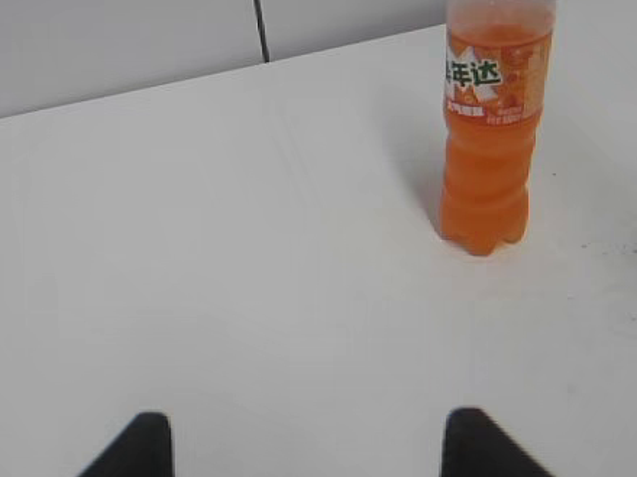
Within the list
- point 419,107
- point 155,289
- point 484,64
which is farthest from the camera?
point 419,107

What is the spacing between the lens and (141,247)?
1.860ft

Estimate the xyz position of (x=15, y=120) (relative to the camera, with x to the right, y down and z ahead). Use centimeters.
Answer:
(-31.4, -12.2, 73.3)

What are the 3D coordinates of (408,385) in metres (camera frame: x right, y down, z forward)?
(0.057, 0.092, 0.448)

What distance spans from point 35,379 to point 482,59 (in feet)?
1.16

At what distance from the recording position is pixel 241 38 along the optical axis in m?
0.75

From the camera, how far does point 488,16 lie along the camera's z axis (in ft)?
1.34

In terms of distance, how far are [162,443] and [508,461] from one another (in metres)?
0.05

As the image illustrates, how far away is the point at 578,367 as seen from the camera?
447mm

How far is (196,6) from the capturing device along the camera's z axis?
0.71 meters

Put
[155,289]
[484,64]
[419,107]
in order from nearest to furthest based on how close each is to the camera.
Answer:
1. [484,64]
2. [155,289]
3. [419,107]

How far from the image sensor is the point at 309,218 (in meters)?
0.57

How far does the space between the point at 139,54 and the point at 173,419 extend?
0.43 m

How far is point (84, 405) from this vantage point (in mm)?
458

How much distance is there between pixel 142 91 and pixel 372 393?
1.485 ft

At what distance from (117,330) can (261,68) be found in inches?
14.35

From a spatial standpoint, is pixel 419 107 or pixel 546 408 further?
pixel 419 107

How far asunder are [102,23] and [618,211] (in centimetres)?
50.0

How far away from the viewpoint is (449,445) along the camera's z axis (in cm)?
11.2

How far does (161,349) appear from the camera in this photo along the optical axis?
19.18 inches

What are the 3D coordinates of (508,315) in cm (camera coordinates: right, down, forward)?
(12.7, 5.2, 48.3)

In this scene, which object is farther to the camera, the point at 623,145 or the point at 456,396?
the point at 623,145

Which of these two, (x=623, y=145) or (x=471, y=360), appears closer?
(x=471, y=360)
